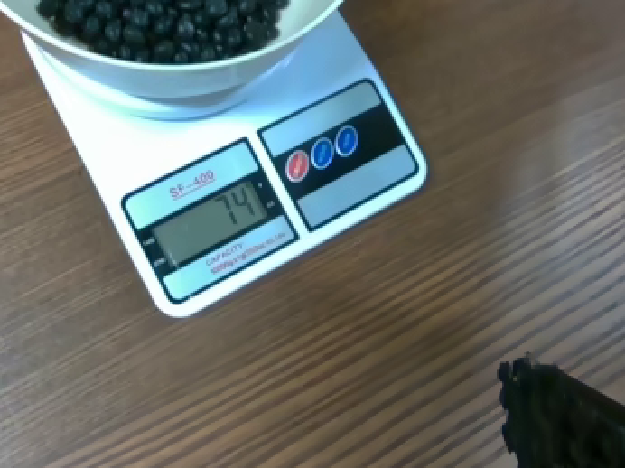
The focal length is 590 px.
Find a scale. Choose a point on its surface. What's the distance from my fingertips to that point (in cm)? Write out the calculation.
Where the fingertips would meet: pixel (242, 389), depth: about 9.5 cm
Scale: pixel (239, 174), depth: about 28.0 cm
Forward = object depth - fingertip depth = 28.0 - 9.5 = 18.5 cm
Right of the fingertips: about -0.3 cm
Down from the fingertips: about -3.7 cm
Distance = sqrt(forward^2 + right^2 + down^2) = sqrt(18.5^2 + (-0.3)^2 + (-3.7)^2) = 18.9 cm
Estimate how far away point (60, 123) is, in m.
0.30
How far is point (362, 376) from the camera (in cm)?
28.2
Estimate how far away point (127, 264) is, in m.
0.28
